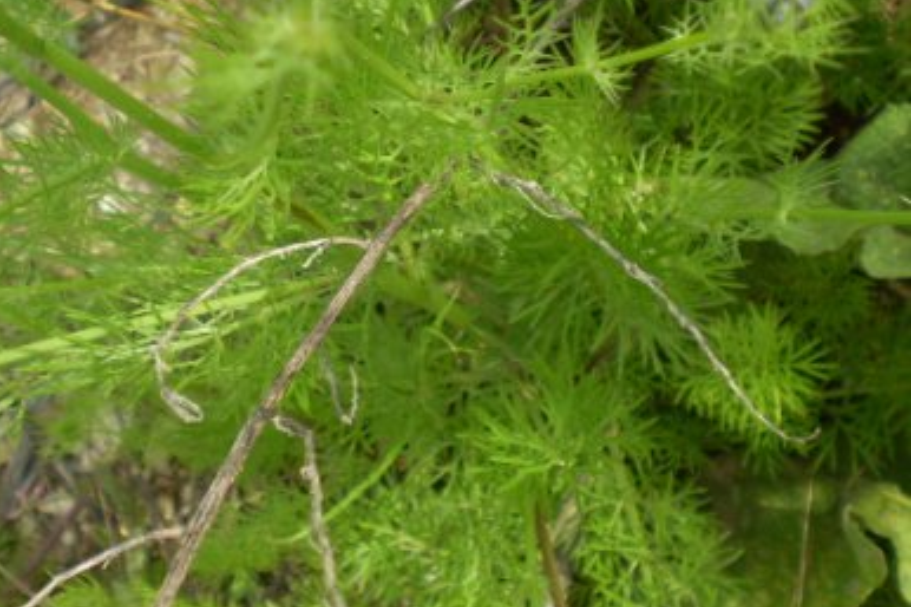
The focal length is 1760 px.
Prompt: I'd like the distance from the camera to the forked dry stick located at <647, 282>. Reply in plain English.
Response: It's roughly 354 millimeters from the lens.

Prompt: What distance is there between the broad green leaf located at <791, 549> and the forked dry stick located at <647, 282>? Reply in plain English.
Response: Approximately 140 millimeters.

Prompt: Tell me the distance between the spot at <888, 190> and the spot at <697, 556>. Reply in plain English.
Response: Estimated: 102 millimeters.

